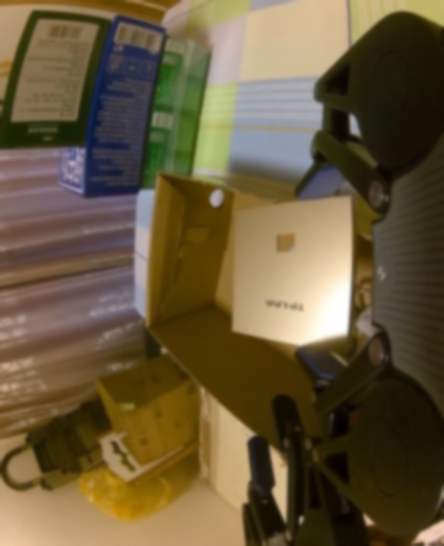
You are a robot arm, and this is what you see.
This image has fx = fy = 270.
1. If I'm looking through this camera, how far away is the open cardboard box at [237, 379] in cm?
29.8 cm
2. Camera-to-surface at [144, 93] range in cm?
31.0 cm
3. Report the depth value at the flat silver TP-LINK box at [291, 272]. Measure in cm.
14.0 cm
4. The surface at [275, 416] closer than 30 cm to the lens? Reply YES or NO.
YES
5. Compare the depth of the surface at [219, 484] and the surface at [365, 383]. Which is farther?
the surface at [219, 484]
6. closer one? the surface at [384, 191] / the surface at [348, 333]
the surface at [384, 191]
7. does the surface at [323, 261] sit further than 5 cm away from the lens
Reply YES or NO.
YES
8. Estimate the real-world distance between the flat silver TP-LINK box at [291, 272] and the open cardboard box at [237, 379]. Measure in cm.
20.3 cm
